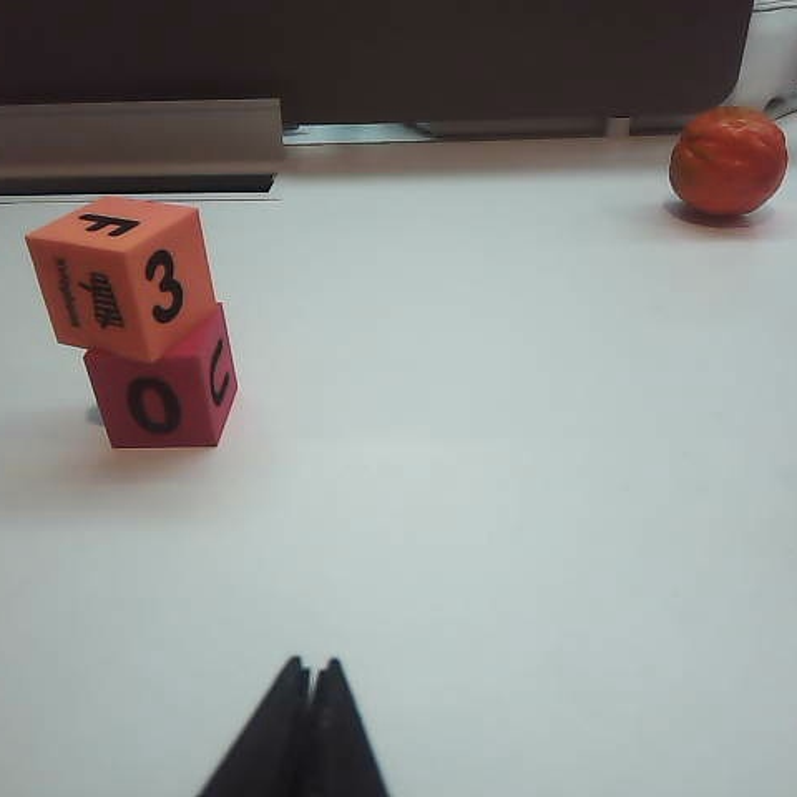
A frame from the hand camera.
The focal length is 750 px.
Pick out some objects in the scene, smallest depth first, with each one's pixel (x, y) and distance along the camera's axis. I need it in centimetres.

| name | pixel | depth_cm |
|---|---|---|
| orange cube | [127, 278] | 30.0 |
| red cube | [185, 397] | 33.7 |
| orange fruit | [729, 160] | 51.4 |

